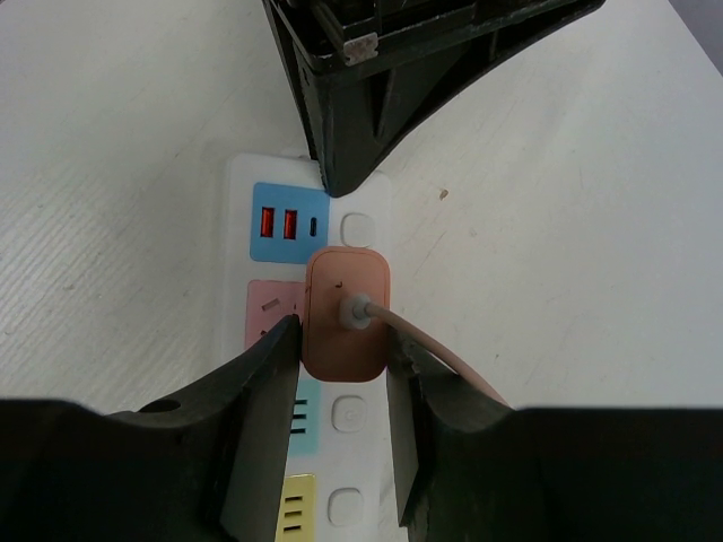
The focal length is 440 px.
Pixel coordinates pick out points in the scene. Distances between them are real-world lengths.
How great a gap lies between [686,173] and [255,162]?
32.8 centimetres

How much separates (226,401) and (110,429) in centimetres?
3.6

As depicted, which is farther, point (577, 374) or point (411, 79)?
point (577, 374)

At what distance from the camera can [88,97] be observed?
0.629ft

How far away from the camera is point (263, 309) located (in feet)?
0.609

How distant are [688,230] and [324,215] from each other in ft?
0.975

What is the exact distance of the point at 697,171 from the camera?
1.107 ft

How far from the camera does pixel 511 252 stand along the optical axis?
0.891 ft

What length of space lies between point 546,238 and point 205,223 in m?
0.205

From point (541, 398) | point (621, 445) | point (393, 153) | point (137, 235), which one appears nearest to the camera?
point (621, 445)

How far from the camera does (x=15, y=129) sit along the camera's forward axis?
0.597ft

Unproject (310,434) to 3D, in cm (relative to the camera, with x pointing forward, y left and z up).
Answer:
(19.2, 2.2, -6.8)

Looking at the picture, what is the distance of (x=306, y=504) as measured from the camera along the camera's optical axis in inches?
7.48

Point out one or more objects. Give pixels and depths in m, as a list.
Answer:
- blue end panel (307, 201): 0.193 m
- pink plug (336, 281): 0.138 m

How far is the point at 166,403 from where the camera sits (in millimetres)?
75

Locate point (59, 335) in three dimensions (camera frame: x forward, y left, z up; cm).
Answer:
(18.6, 12.8, -2.5)

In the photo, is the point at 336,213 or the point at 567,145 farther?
the point at 567,145

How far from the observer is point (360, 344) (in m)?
0.138
